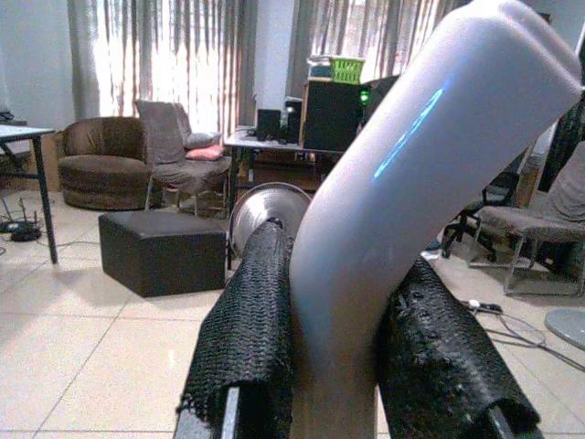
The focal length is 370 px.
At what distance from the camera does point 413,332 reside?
2.36 inches

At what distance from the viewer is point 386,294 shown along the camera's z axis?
66 millimetres

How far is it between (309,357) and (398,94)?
0.165 ft

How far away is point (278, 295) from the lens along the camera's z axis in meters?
0.064

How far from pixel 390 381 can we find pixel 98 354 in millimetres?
1337

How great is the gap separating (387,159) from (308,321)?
1.25 inches

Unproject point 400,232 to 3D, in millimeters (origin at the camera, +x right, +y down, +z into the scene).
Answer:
(18, 3, 62)

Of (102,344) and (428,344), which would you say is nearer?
(428,344)

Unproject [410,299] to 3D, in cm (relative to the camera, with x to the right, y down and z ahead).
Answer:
(2.1, 1.4, 6.5)

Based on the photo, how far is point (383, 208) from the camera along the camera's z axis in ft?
0.202

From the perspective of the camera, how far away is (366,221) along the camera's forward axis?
62 mm

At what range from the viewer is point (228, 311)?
60 mm

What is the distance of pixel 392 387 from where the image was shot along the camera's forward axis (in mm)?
66

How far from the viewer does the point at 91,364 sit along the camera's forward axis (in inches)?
44.63

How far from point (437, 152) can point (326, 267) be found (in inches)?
1.04

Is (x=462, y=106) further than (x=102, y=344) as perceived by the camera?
No

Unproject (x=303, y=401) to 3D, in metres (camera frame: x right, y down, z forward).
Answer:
(0.002, 0.037, 0.074)

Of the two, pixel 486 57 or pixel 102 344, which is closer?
pixel 486 57

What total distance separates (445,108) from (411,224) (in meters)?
0.020

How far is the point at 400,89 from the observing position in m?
0.065

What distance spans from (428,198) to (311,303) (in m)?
0.027
